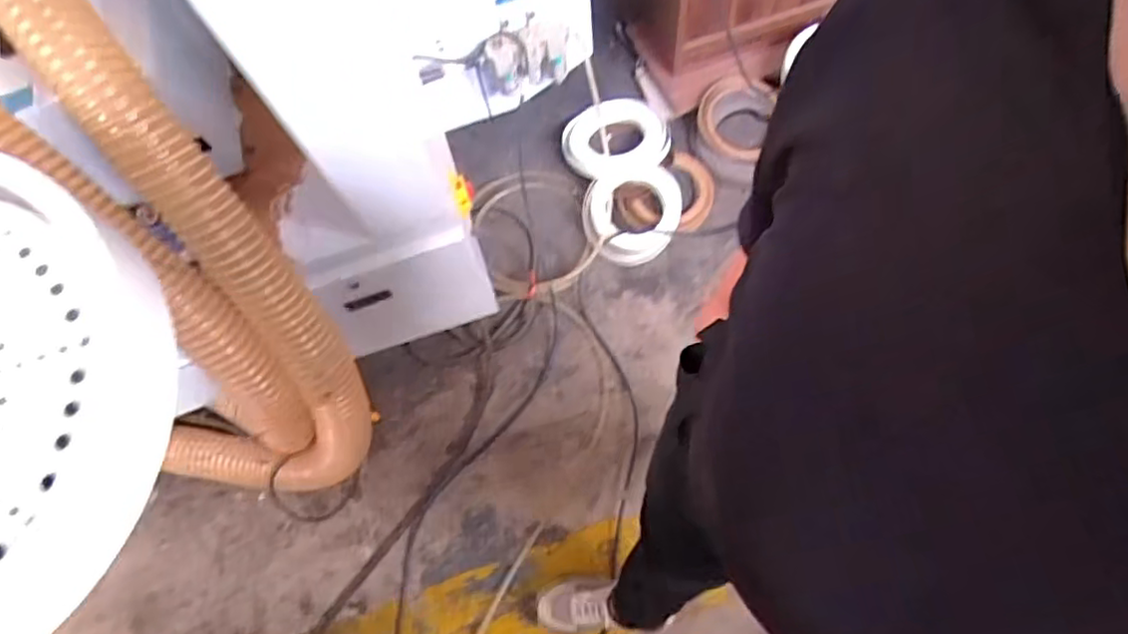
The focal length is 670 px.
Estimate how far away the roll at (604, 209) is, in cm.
173.9
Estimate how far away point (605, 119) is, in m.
1.80
